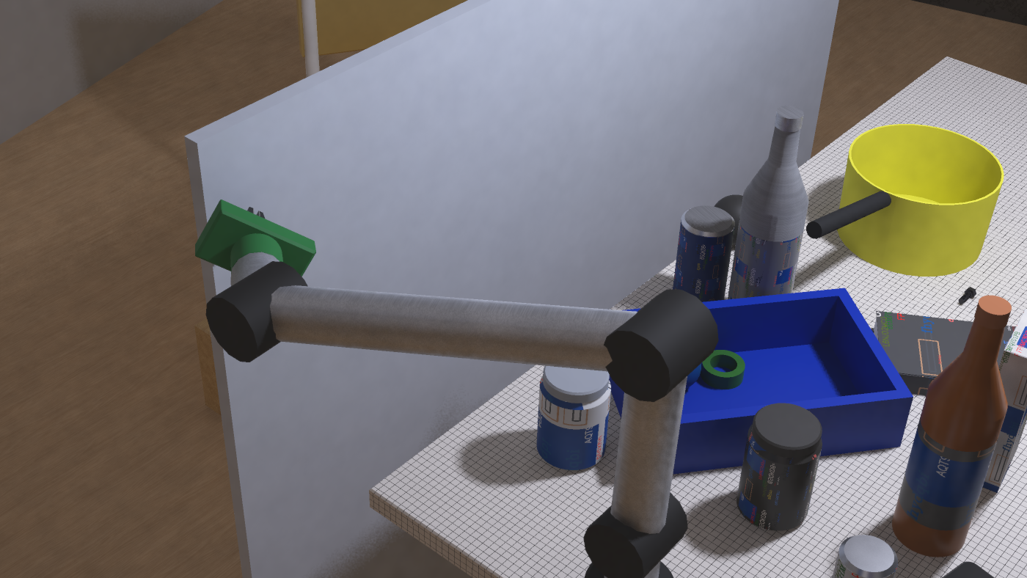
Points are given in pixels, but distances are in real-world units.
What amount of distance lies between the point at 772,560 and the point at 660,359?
40.4 centimetres

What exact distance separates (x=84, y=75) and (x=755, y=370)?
8.927 ft

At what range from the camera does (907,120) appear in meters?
2.174

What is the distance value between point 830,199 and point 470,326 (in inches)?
36.32

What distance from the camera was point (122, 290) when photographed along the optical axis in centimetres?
317.7

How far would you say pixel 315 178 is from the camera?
1.569 metres

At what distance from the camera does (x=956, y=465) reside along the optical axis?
1.381 meters

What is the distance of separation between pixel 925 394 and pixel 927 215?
0.841 ft

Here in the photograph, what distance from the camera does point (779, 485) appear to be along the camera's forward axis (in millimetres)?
1436

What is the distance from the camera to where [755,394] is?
1.651 metres

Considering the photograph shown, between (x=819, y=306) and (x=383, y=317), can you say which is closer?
(x=383, y=317)

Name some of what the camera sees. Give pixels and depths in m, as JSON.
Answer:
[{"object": "bottle", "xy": [955, 441], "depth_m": 1.365}]

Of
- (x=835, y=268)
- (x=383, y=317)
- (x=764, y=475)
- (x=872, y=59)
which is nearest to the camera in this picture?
(x=383, y=317)

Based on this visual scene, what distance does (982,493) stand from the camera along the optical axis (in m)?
1.536

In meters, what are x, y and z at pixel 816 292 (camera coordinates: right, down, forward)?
(0.363, 0.004, 1.692)

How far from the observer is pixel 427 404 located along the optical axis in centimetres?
195.2

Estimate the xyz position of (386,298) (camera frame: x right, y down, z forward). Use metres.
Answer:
(-0.113, 0.008, 1.261)
